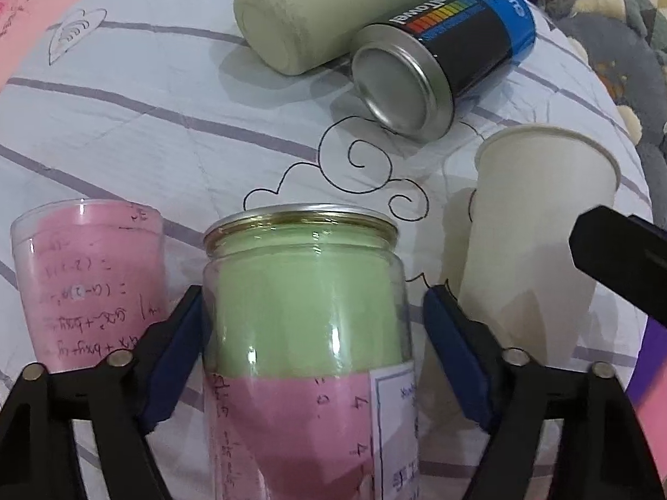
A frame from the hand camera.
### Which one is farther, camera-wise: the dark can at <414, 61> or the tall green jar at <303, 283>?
The dark can, I'd say.

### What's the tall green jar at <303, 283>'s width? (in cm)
About 6.3 cm, judging by the image.

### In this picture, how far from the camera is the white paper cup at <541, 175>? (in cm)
The camera is 9.5 cm from the white paper cup at <541, 175>.

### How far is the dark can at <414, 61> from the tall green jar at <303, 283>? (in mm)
~98 mm

